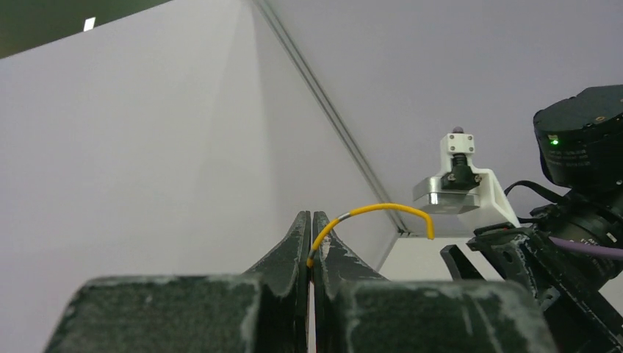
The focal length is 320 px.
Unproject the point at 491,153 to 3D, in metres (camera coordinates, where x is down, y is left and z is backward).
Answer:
(-0.061, -0.441, -0.795)

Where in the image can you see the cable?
(380, 206)

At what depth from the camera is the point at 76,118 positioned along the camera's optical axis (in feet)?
1.88

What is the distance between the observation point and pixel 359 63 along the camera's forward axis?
0.85 metres

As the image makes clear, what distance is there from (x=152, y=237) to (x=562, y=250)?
651 mm

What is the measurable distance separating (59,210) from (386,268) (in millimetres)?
833

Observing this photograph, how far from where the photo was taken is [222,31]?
788 millimetres

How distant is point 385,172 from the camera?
103.4cm

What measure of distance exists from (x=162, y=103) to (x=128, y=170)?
15.9 centimetres

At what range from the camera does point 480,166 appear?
0.83 meters

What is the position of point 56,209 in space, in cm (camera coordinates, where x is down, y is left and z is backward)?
(5.6, 44.6, -53.9)

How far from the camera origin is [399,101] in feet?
2.79

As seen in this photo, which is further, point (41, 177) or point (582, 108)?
point (41, 177)

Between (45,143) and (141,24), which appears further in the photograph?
(141,24)

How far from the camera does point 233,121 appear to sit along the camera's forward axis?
775 mm

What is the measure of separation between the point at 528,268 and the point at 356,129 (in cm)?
83.0

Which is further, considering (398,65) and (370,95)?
(370,95)

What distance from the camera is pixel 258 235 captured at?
78.4 cm
